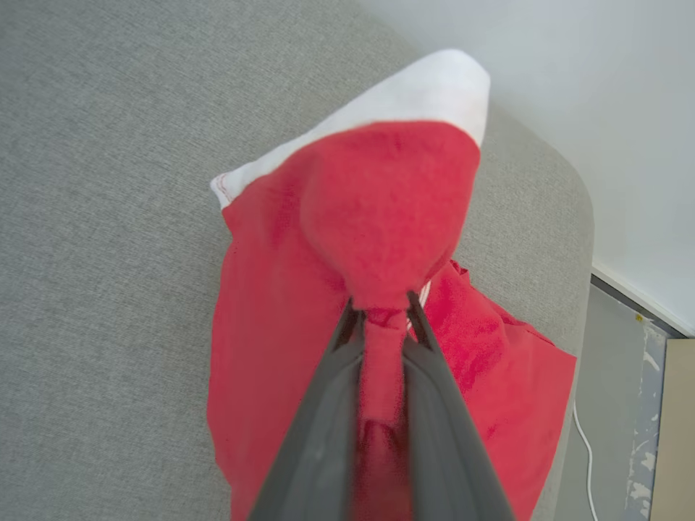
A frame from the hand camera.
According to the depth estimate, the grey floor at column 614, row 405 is 74.2 cm from the camera.
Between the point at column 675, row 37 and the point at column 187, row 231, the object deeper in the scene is the point at column 675, row 37.
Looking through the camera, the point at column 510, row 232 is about 32.3 cm away.
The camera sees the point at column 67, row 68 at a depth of 21.9 cm.
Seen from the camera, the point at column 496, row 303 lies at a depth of 29.6 cm.
